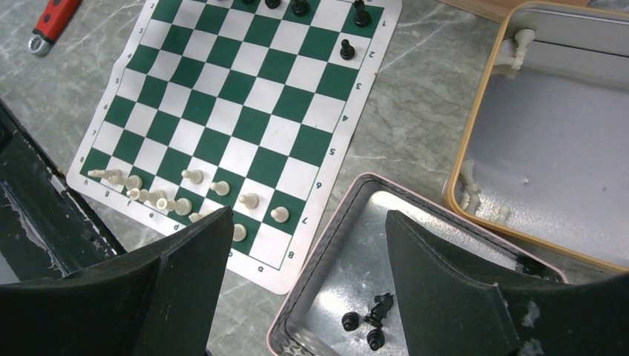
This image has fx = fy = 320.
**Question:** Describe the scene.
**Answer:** A green and white chessboard lies on a grey marbled surface, with white pieces near one end and black pieces near the other. Two open metal trays beside it hold a few more chess pieces. Dark gripper fingers reach in from the bottom edge, and a red-handled tool lies at the upper left.

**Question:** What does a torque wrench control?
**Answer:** How tightly a fastener is turned

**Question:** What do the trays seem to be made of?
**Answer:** They seem to be made of metal.

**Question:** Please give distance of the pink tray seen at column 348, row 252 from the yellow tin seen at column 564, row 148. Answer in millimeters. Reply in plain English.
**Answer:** The estimated distance from the yellow tin seen at column 564, row 148 to the pink tray seen at column 348, row 252 is 211 mm.

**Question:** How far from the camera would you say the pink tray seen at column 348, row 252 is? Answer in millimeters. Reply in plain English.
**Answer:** The estimated depth of the pink tray seen at column 348, row 252 from the camera is 306 mm.

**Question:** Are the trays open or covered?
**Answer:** They are open, with no lids on them.

